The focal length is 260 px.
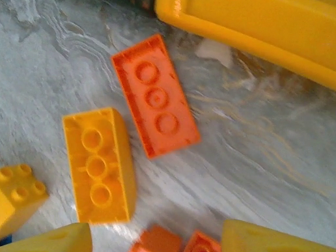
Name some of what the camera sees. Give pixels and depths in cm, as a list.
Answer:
- bench (270, 150): 14.4 cm
- yellow bin (250, 13): 10.9 cm

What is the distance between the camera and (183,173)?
0.15 meters

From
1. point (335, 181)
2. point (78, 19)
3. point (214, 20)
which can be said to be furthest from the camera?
point (78, 19)

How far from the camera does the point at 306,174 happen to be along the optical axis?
0.461 ft

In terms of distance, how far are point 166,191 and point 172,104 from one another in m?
0.05

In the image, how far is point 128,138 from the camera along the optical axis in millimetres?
158

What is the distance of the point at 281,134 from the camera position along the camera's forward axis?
0.470 feet

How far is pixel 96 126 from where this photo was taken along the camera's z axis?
142 mm

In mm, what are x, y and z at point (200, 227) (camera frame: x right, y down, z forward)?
(20, 61, 150)

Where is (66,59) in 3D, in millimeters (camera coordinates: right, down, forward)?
(-68, -45, 168)

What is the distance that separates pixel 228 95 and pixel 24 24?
14.8 cm

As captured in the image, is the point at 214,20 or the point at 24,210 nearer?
the point at 214,20

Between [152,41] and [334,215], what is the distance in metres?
0.14

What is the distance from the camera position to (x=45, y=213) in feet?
0.56

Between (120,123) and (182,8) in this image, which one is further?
(120,123)

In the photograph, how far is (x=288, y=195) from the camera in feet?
0.47

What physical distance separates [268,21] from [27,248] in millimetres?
119

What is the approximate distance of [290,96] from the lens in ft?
0.47
